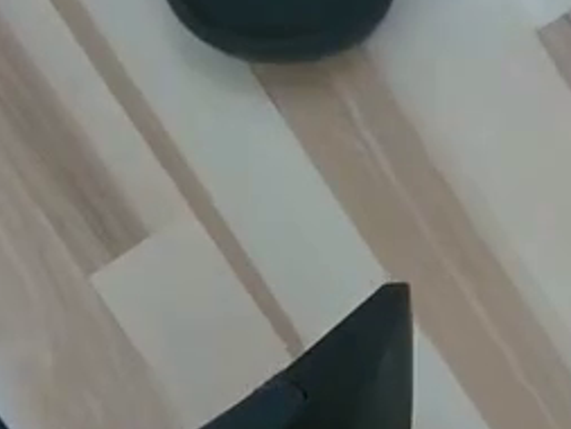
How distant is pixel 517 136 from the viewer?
0.247 metres

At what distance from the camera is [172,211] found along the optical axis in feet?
0.885

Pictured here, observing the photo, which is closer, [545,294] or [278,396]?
[278,396]

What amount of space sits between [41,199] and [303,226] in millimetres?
91

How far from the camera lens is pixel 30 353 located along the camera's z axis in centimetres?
28.3

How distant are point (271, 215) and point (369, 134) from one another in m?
0.045

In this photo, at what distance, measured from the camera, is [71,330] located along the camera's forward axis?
11.03 inches

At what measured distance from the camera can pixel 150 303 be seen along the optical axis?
0.902 ft

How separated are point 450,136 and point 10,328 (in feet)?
0.556

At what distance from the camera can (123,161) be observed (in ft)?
0.886

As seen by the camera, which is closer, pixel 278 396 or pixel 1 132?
pixel 278 396

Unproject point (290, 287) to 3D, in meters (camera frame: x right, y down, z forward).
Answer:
(0.003, 0.026, 0.267)

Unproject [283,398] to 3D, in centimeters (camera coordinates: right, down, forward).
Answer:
(0.0, 1.7, 7.0)

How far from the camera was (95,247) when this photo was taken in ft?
0.903

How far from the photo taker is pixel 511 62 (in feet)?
0.803

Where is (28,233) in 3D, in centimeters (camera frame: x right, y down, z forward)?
(-8.7, 0.6, 27.8)

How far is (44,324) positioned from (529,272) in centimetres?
17.3

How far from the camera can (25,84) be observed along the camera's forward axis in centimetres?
27.2

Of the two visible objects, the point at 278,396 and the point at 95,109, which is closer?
the point at 278,396

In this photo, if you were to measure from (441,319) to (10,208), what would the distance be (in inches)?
6.14

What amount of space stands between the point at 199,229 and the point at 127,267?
0.029 metres
